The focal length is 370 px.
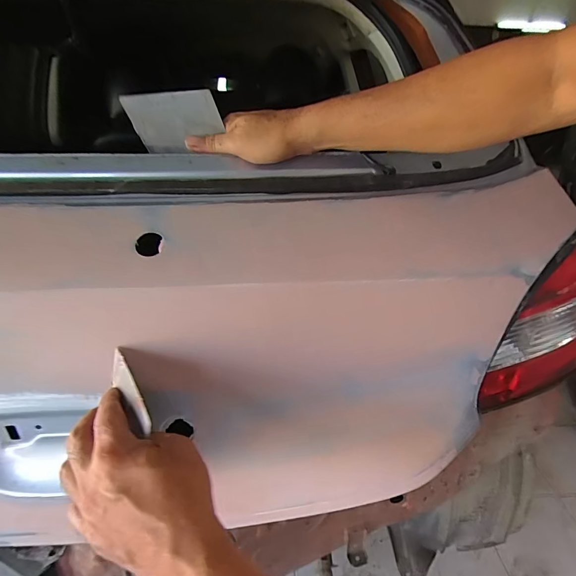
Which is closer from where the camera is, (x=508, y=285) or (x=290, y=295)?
(x=290, y=295)

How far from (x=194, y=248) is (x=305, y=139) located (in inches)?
6.37

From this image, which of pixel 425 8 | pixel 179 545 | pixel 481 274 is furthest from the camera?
pixel 425 8

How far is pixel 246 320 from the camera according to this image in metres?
0.364

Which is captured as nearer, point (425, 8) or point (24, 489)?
point (24, 489)

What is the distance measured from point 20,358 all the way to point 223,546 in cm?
25.0

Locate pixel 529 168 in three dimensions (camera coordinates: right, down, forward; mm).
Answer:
(342, -169, 525)

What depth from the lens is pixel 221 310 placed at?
356mm

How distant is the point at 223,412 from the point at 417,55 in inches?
25.11

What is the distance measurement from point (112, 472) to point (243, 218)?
0.244m

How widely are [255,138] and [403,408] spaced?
335 millimetres

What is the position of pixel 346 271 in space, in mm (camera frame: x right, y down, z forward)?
(59, -17, 371)

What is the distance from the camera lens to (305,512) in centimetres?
42.5

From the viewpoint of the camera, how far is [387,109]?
359mm

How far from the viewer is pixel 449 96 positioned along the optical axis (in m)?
0.337

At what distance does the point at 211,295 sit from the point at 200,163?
0.498 ft

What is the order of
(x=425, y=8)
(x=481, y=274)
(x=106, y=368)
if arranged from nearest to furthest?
(x=106, y=368)
(x=481, y=274)
(x=425, y=8)

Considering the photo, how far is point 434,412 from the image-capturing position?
0.425m

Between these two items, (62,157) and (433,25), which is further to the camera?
(433,25)

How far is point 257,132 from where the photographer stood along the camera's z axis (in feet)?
1.262

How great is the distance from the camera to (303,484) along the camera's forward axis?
0.405 metres

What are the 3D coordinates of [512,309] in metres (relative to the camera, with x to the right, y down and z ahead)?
(0.256, 0.024, 0.422)

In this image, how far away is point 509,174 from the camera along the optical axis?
1.658 feet
